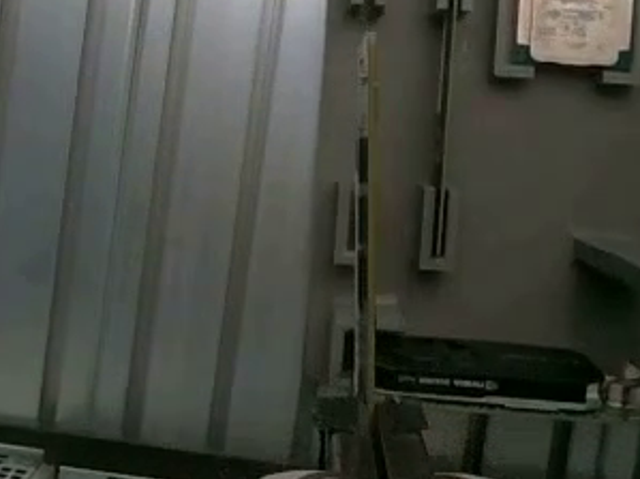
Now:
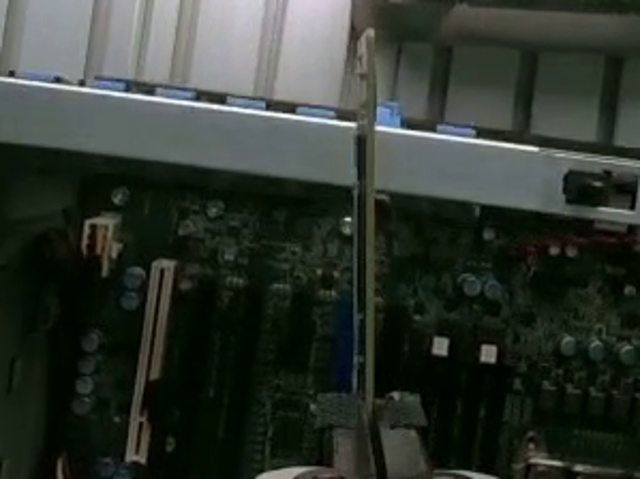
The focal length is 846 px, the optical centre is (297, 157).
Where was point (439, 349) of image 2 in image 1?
out of view
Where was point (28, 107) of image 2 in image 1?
out of view
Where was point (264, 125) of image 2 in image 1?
out of view
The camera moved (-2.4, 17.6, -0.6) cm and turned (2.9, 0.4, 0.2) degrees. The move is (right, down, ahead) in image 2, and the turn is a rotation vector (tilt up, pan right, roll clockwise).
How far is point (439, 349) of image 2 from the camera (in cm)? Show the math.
Same point in image 1: out of view, so can't triangulate
Estimated depth ≈ 34.8 cm
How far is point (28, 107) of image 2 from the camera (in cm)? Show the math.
Same point in image 1: out of view, so can't triangulate
Estimated depth ≈ 21.9 cm
